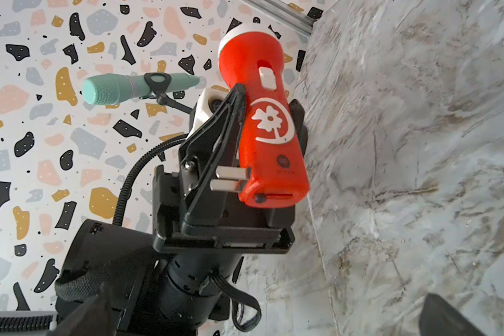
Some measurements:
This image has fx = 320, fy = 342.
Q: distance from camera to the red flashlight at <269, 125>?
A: Around 17.9 cm.
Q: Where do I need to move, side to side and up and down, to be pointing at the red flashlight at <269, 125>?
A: Translate 0.1 cm to the right and 1.1 cm up.
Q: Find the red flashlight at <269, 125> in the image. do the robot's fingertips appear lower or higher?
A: The robot's fingertips are lower in the image.
